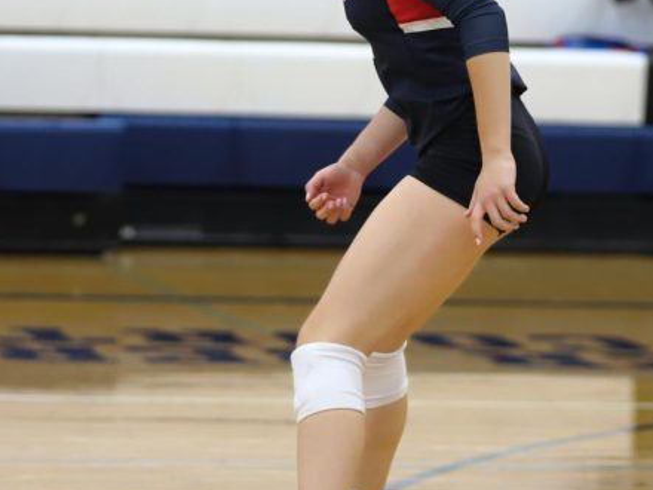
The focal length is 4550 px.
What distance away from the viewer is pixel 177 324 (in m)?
13.4

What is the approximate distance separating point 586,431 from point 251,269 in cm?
478

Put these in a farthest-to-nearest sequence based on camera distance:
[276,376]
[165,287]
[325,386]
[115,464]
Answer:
[165,287] > [276,376] > [115,464] > [325,386]

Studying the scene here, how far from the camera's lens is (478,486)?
32.0 feet

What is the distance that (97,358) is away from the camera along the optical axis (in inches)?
485

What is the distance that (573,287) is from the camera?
1535 centimetres

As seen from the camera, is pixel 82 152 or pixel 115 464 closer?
pixel 115 464

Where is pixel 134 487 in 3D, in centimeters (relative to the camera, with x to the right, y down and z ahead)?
(-40, 50, 945)

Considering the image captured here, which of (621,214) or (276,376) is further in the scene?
(621,214)

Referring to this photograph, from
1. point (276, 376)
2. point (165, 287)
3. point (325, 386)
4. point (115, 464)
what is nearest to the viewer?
point (325, 386)

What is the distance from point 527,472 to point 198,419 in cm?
115

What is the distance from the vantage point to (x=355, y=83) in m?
16.8

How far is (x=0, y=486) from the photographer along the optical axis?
937 cm

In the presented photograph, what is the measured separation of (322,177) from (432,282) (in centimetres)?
60

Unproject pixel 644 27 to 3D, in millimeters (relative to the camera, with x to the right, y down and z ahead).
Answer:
(1249, -853, 17832)

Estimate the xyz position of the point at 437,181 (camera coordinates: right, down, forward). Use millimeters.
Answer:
(176, -100, 7230)

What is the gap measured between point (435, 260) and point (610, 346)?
6.15 meters

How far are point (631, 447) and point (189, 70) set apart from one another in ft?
20.4

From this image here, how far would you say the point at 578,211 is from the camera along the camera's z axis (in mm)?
16987

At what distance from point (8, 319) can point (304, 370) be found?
6300mm

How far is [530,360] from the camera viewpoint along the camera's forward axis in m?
12.7

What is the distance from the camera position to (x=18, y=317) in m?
13.5

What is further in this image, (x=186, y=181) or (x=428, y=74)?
(x=186, y=181)
